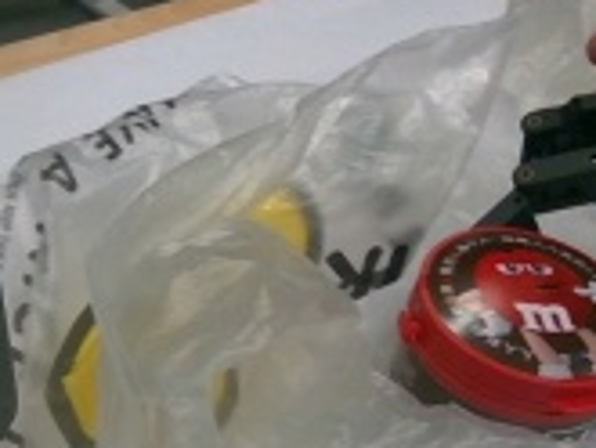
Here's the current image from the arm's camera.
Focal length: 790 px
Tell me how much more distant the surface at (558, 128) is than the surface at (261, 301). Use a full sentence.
Along the optical axis, the surface at (558, 128) is offset behind the surface at (261, 301) by 0.126 m.
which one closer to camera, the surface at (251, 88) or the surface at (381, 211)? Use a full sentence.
Of the surface at (251, 88) and the surface at (381, 211), the lower depth value goes to the surface at (381, 211).
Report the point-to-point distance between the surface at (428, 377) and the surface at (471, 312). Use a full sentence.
The distance of the surface at (428, 377) from the surface at (471, 312) is about 0.021 m.
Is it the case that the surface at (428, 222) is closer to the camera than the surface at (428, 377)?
no
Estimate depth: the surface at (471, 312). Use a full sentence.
Measured from the camera, the surface at (471, 312) is 0.211 m away.
